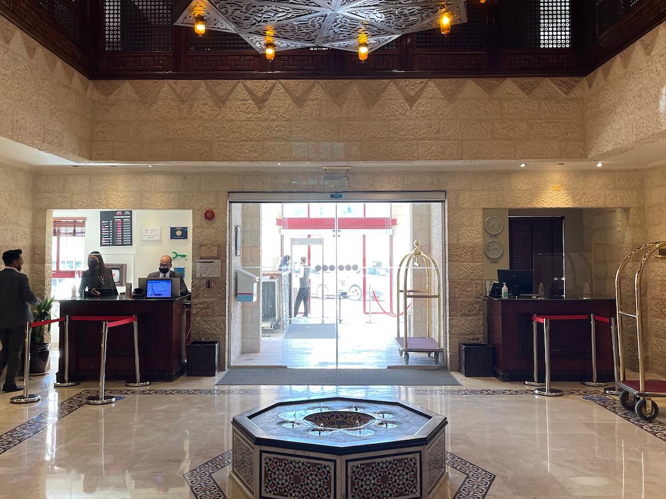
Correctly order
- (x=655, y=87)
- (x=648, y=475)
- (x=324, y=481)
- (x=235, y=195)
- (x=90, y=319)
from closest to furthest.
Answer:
(x=324, y=481) < (x=648, y=475) < (x=655, y=87) < (x=90, y=319) < (x=235, y=195)

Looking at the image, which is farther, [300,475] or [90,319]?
[90,319]

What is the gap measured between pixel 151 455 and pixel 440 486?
94.4 inches

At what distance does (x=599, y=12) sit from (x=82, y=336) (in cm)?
797

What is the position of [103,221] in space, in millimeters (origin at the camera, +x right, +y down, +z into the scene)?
(-4022, -495, 10454)

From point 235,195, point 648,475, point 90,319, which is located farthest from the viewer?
point 235,195

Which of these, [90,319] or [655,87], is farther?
[90,319]

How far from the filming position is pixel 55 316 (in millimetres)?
10171

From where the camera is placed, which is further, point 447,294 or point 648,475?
point 447,294

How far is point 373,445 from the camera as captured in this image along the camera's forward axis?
3.97 meters

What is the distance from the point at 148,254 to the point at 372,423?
6872 mm

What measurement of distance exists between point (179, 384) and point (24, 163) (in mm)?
3840

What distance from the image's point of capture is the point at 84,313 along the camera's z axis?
8095 millimetres

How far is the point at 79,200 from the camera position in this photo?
29.5 feet

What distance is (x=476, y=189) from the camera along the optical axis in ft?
29.6

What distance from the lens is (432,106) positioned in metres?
8.07

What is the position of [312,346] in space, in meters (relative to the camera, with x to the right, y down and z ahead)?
(-0.32, 1.47, 9.20)

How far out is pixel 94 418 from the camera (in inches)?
246

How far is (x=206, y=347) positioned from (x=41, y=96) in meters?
3.90

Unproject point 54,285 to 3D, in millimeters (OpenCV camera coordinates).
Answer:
(-5294, 690, 11368)

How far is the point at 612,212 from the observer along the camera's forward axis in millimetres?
9244

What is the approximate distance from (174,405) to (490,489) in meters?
3.81

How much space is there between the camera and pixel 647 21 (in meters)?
6.39
